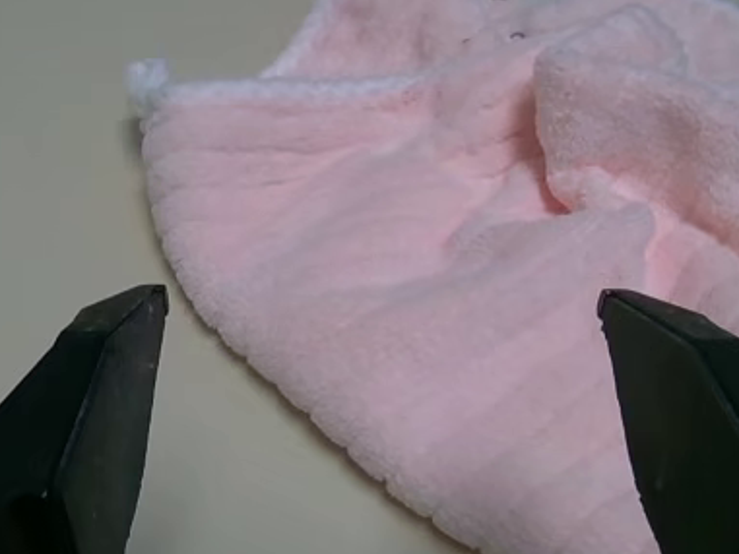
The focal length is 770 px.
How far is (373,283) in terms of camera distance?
23.7 cm

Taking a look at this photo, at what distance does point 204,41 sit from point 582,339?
0.223 metres

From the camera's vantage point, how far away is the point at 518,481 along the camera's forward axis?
0.661ft

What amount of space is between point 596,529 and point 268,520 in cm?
8.0

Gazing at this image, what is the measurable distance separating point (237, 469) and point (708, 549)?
0.134 meters

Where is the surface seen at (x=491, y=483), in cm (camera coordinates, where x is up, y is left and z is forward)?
(-5.3, -3.1, 20.0)

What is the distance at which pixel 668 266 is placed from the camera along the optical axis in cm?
24.8

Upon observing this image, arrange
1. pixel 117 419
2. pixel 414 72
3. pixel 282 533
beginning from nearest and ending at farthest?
1. pixel 117 419
2. pixel 282 533
3. pixel 414 72

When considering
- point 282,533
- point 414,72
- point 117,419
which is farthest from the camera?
point 414,72

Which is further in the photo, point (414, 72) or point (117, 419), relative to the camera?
point (414, 72)

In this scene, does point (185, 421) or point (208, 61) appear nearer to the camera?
point (185, 421)

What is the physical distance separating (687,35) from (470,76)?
120 mm

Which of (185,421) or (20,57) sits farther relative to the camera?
(20,57)

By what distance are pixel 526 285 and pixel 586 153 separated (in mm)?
50

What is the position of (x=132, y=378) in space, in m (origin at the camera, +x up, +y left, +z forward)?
(-0.014, 0.033, 0.104)

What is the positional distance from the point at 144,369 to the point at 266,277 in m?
0.126

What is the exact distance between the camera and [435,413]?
0.701ft

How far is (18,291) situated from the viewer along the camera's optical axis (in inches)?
9.55

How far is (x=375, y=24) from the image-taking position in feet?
1.083

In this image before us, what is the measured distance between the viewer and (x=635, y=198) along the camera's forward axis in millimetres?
257

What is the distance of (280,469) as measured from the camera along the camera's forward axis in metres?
0.201

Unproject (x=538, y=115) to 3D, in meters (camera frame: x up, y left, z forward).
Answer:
(0.055, -0.057, 0.261)

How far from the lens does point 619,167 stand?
10.04 inches
